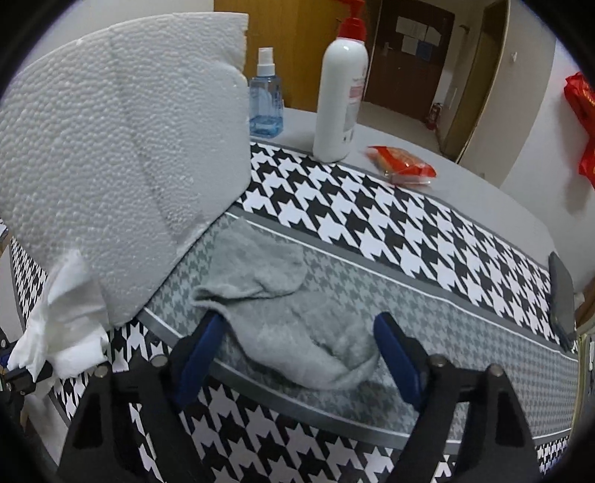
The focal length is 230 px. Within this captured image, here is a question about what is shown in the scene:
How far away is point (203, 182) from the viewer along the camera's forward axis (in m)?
0.144

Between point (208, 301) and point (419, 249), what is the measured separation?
0.170 m

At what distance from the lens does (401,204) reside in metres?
0.213

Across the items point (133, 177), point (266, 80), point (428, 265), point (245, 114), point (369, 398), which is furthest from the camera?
point (266, 80)

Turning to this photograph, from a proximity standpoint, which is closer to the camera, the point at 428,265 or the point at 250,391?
the point at 250,391

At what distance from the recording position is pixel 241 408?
10.3 cm

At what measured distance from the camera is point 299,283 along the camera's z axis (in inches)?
5.43

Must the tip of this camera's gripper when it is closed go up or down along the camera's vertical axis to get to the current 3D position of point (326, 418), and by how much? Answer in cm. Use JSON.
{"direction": "down", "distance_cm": 5.6}

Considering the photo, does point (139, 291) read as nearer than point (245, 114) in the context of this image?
Yes

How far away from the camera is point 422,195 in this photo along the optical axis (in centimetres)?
22.5

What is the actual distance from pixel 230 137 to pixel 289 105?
1.309 meters

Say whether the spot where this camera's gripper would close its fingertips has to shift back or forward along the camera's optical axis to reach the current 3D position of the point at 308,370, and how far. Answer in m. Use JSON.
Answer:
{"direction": "back", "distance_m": 0.025}

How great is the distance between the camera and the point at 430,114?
2455 millimetres

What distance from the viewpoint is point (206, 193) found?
152mm

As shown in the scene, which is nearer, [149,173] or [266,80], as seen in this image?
[149,173]

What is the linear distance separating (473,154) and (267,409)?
6.246 feet

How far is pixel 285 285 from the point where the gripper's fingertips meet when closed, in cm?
2.0

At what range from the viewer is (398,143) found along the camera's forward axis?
0.305m

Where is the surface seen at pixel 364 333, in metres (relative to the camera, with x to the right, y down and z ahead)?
(0.036, 0.044, 0.116)

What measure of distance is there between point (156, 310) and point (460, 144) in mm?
2815

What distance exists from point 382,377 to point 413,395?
0.061m

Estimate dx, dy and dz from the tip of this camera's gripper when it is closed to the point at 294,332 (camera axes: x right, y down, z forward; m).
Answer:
(-0.003, 0.006, -0.012)

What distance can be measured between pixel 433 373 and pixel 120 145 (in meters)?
0.160

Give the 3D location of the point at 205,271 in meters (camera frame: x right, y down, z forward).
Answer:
(-0.066, 0.013, 0.154)

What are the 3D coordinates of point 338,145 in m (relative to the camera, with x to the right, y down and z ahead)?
(0.045, -0.119, 0.228)

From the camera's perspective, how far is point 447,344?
0.420 feet

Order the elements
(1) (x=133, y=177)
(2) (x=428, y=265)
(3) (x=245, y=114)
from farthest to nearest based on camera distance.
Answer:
(2) (x=428, y=265)
(3) (x=245, y=114)
(1) (x=133, y=177)
